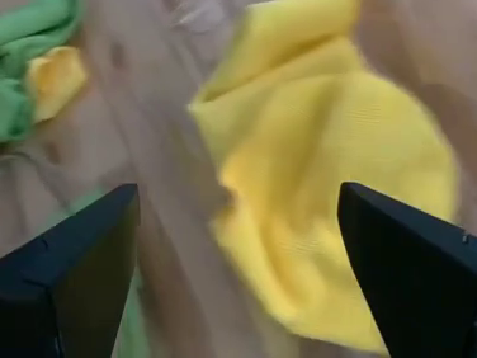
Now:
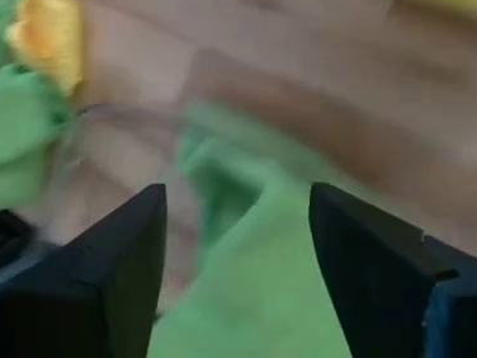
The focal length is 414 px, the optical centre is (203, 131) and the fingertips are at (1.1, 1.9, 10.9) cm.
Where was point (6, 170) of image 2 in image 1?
out of view
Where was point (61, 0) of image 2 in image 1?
[79, 67]
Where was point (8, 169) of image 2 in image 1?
out of view
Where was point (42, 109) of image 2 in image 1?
[11, 120]
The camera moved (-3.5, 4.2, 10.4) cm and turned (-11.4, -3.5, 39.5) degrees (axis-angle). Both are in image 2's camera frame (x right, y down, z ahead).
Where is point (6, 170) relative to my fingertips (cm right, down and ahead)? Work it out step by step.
Match in image 1: out of view, so can't triangulate
Estimated depth ≈ 29.5 cm
Right of the camera = (x - centre x) × depth / focal length = (6 - 203) × 29.5 / 414 = -14.0 cm
Down from the camera = (y - centre y) × depth / focal length = (170 - 131) × 29.5 / 414 = 2.8 cm
Offset = (right, down, depth) - fingertips = (-14.0, 2.8, 29.5) - (1.1, 1.9, 10.9) = (-15.1, 0.9, 18.6) cm
Between the fingers? no
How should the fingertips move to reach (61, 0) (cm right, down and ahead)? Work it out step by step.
Match in image 1: (79, 67)
Lens distortion: small
Without the rotation = (79, 67) rotated by (11.4, 3.5, -39.5) degrees = (61, 76)
Parallax in y = 76 - 0 = 76 px
Pixels from centre = 76 - 131 = -55 px
Depth = (focal length × move down - pixels from centre × move ahead) / parallax = (414 × 4.2 - (-55) × 10.4) / 76 = (1738.8 - (-572)) / 76 = 2310.8 / 76 = 30.4 cm
Right of the camera = (x - centre x) × depth / focal length = (61 - 203) × 30.4 / 414 = -10.4 cm
Down from the camera = (y - centre y) × depth / focal length = (0 - 131) × 30.4 / 414 = -9.6 cm
Offset = (right, down, depth) - fingertips = (-10.4, -9.6, 30.4) - (1.1, 1.9, 10.9) = (-11.5, -11.5, 19.5) cm
Between the fingers? no
